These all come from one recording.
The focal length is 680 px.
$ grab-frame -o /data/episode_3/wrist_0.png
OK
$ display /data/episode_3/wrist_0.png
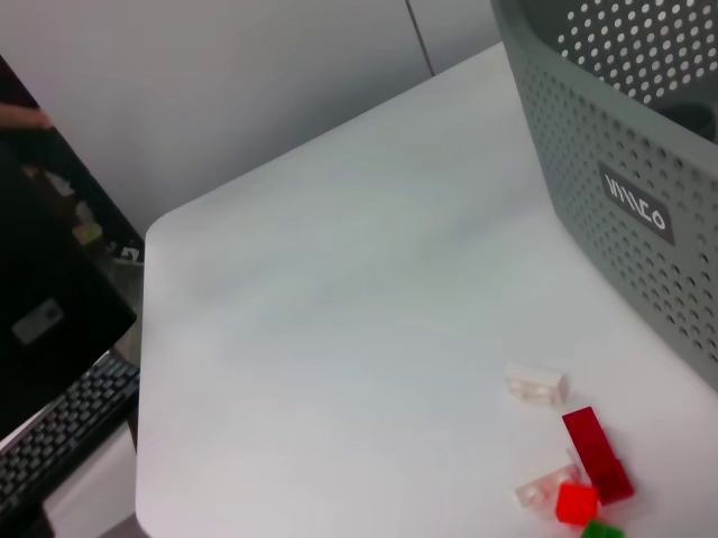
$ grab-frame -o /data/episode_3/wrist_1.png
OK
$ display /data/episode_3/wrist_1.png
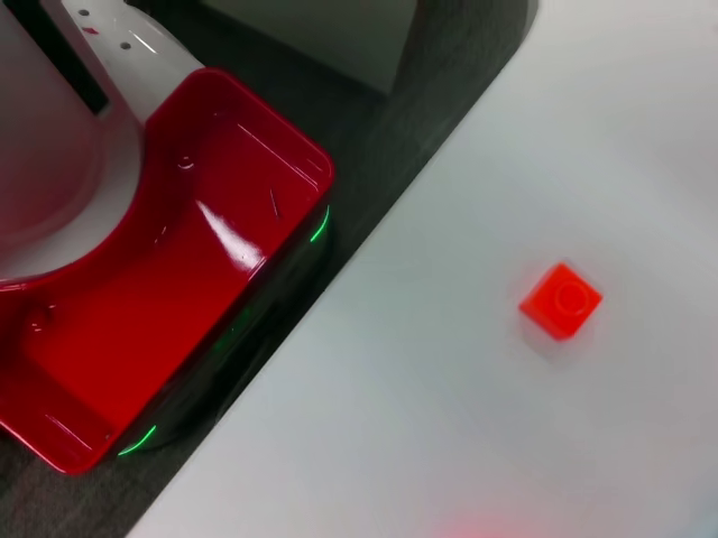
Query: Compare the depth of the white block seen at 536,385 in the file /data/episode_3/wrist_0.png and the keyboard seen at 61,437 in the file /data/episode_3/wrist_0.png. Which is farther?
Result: The keyboard
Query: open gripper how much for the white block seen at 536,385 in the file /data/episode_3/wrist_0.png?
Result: 18 mm
